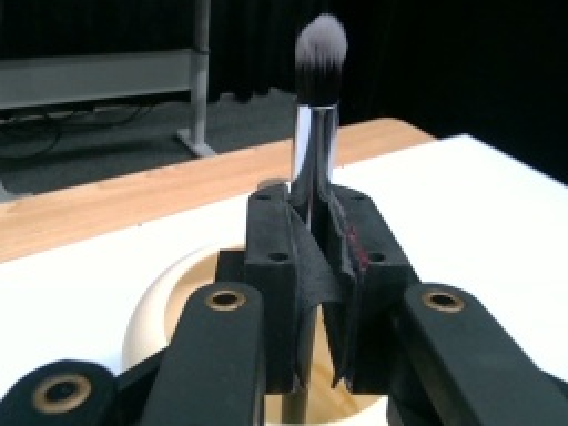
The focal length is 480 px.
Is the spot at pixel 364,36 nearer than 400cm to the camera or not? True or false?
true
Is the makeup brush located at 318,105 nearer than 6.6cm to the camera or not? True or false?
false
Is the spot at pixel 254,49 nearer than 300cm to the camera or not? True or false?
true
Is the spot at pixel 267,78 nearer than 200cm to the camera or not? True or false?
false
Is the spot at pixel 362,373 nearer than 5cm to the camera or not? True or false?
false
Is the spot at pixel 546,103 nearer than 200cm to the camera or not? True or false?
true
